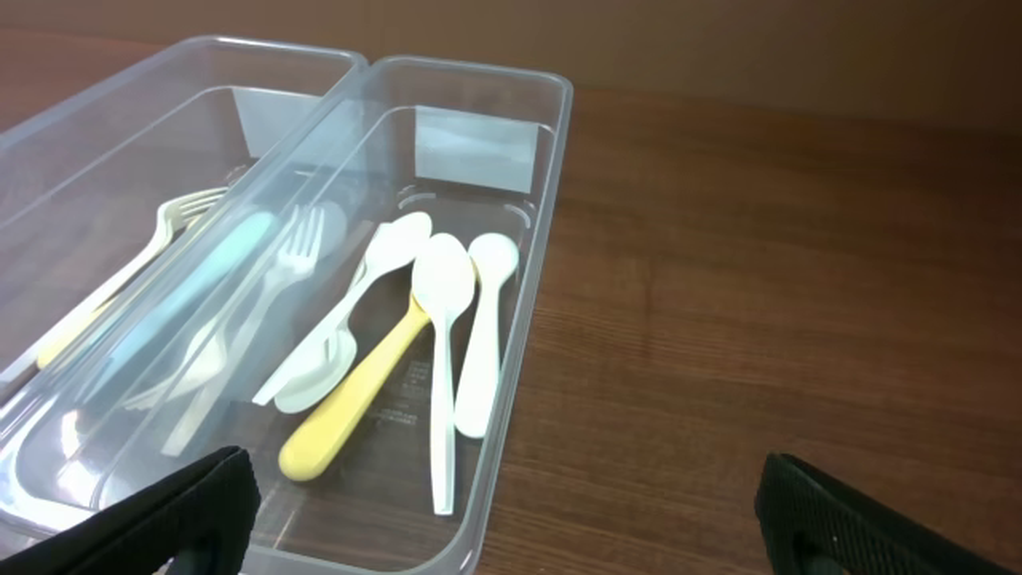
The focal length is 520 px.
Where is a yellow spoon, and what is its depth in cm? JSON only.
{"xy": [316, 440], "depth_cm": 23.1}
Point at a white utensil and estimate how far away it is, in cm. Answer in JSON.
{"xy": [491, 249], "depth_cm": 34.8}
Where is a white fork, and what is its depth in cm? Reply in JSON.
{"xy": [296, 256], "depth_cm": 32.9}
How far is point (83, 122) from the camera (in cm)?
28.5
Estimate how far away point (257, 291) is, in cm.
31.0
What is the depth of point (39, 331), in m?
0.28
